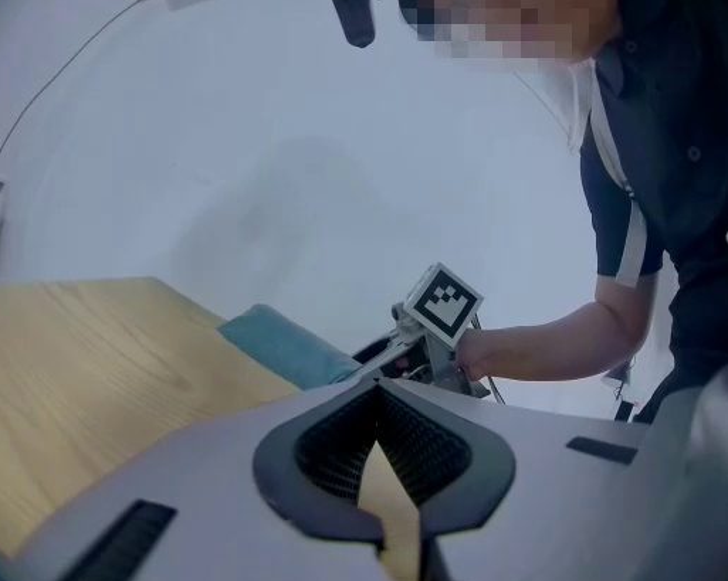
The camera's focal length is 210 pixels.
3D dist the surface at (x=241, y=104) to the surface at (x=469, y=370): 74 centimetres.
the surface at (x=219, y=170) depth (from camera): 42 centimetres.
viewer distance to the surface at (x=337, y=175): 50 centimetres.
